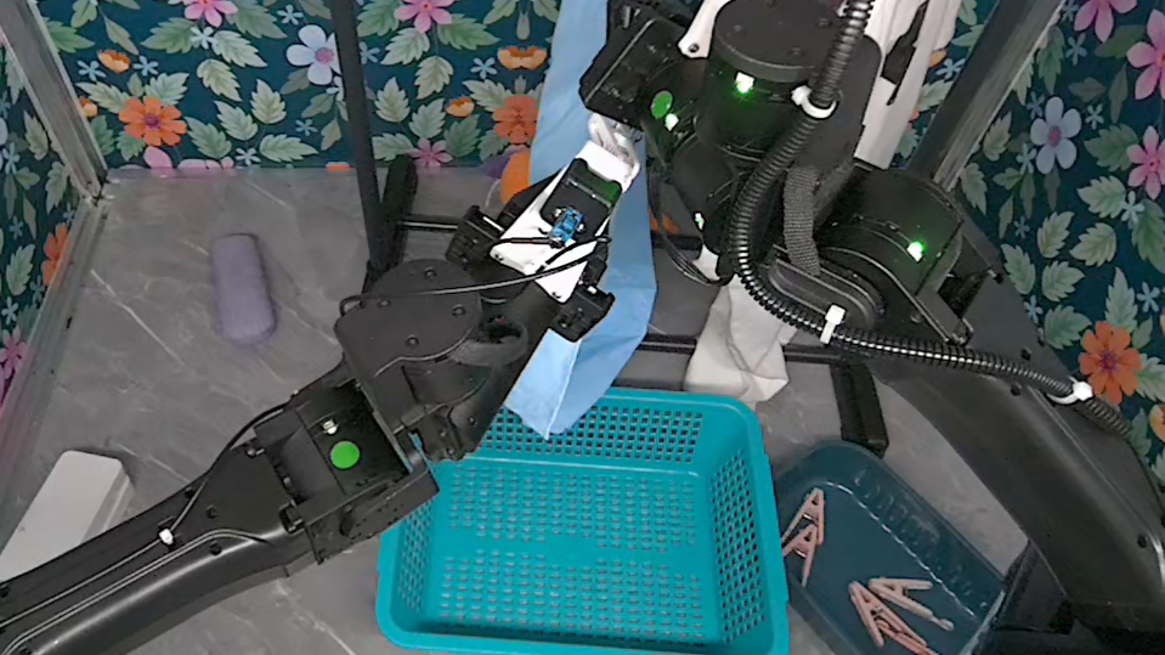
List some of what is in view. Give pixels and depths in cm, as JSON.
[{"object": "grey purple cylinder roller", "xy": [236, 258], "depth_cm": 110.6}, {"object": "dark teal clothespin tray", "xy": [871, 553], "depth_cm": 89.0}]
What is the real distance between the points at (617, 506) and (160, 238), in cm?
67.4
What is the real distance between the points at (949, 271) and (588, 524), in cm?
58.5
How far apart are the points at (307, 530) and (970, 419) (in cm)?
32.0
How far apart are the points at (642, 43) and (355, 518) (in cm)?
29.4
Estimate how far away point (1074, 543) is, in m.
0.414
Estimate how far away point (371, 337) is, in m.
0.426
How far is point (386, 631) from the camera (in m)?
0.747
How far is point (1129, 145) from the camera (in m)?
0.923
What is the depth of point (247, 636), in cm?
84.7
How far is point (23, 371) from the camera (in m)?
1.082
